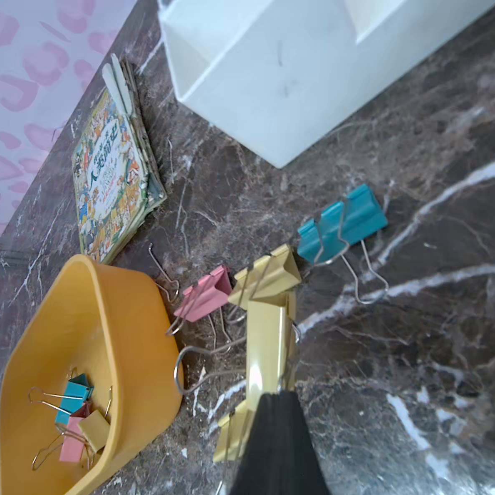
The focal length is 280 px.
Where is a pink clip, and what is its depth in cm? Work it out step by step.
Pixel: (203, 300)
Opposite edges: (175, 316), (229, 280)
Span in pixels = sqrt((229 - 175)^2 + (316 - 280)^2) = 65 px
Actual span ≈ 5.4 cm
Depth = focal length * actual span / span in pixels = 280 * 5.4 / 65 = 23.3 cm
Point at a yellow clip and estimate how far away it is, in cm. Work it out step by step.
Pixel: (273, 278)
Opposite edges: (228, 299), (295, 261)
Span in pixels = sqrt((295 - 228)^2 + (299 - 261)^2) = 77 px
Actual span ≈ 5.3 cm
Depth = focal length * actual span / span in pixels = 280 * 5.3 / 77 = 19.3 cm
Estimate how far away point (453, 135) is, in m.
0.149
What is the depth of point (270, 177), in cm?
21.6
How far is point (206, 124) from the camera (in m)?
0.271
